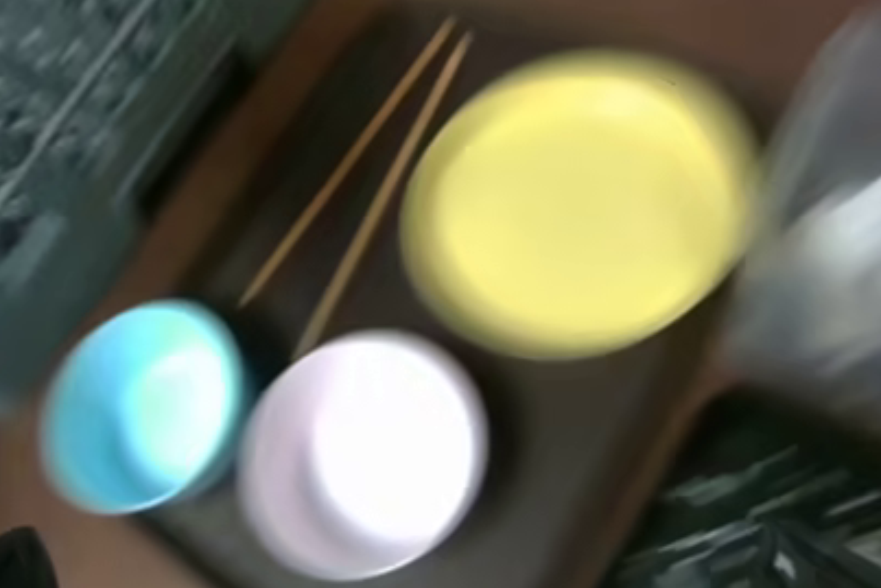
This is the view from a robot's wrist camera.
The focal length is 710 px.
Quick one: is the blue bowl under 7 in wide?
Yes
Estimate how far from the lens the yellow plate is.
16.6 in
Please report the distance between the lens and the blue bowl.
17.6 in
